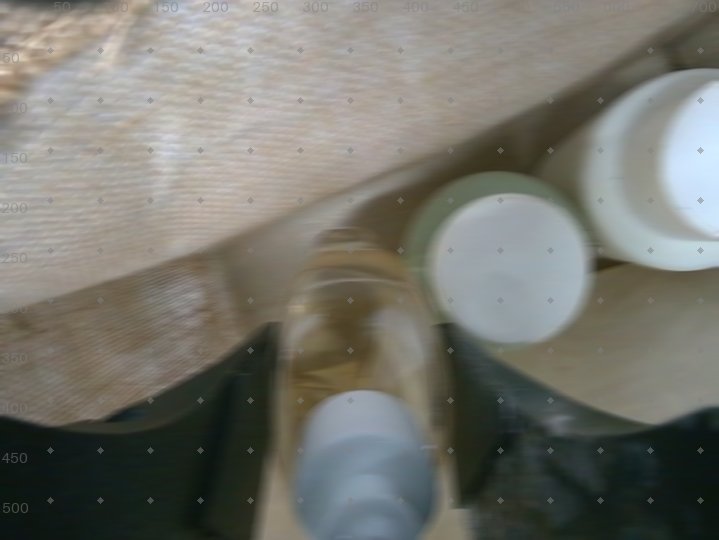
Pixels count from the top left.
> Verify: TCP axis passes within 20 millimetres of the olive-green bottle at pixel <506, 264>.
nope
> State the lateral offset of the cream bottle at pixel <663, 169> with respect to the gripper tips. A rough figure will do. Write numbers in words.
right: eighty-three millimetres
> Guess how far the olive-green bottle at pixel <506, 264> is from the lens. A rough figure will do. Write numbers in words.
one hundred thirty-two millimetres
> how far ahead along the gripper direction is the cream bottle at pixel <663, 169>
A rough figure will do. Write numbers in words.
seventeen millimetres
